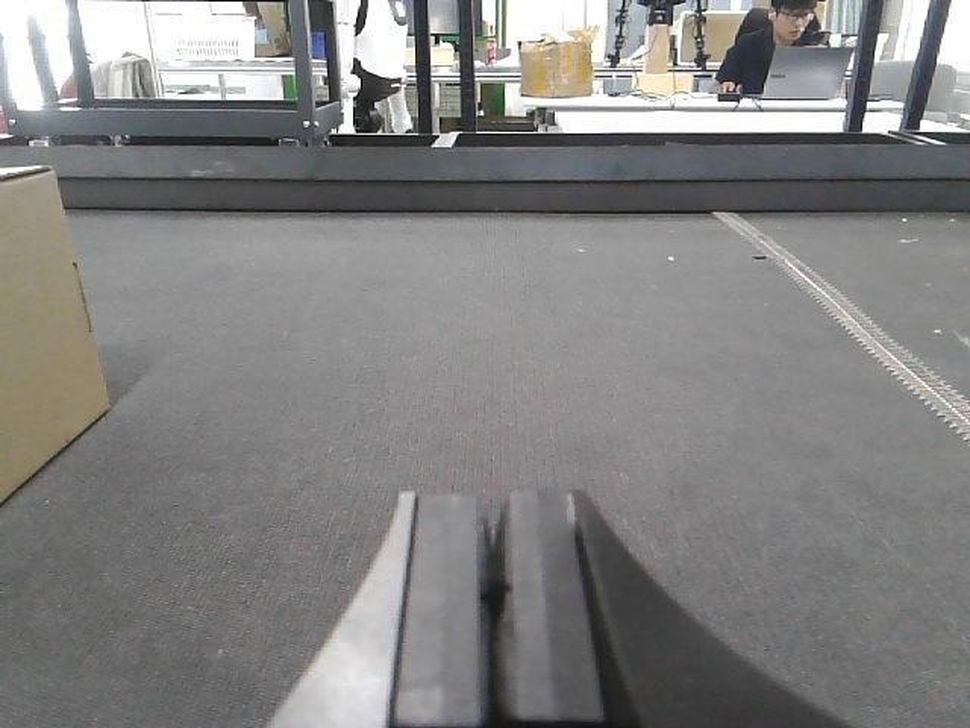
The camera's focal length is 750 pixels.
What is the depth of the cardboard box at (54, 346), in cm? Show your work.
True size ≈ 15.8 cm
Edges: (54, 173), (54, 455)
Size in pixels = 455 − 173 = 282 px
Depth = focal length × true size / size in pixels = 750 × 15.8 / 282 = 42.0 cm
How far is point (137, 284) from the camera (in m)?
0.703
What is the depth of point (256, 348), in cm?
55.9
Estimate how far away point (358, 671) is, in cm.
7.6
